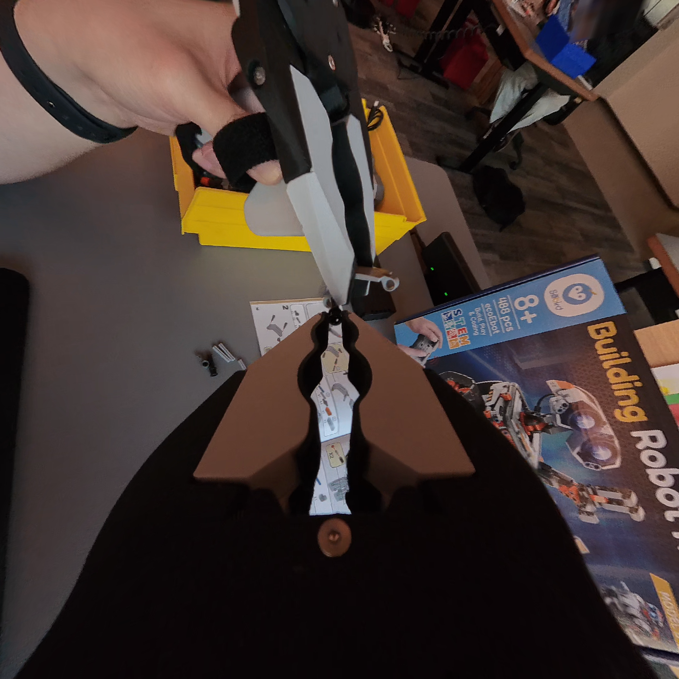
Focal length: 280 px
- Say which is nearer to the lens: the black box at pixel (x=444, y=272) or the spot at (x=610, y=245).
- the black box at pixel (x=444, y=272)
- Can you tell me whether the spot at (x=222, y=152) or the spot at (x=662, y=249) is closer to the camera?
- the spot at (x=222, y=152)
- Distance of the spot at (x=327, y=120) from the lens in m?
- 0.135 metres
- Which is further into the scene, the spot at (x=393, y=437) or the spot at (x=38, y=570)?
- the spot at (x=38, y=570)
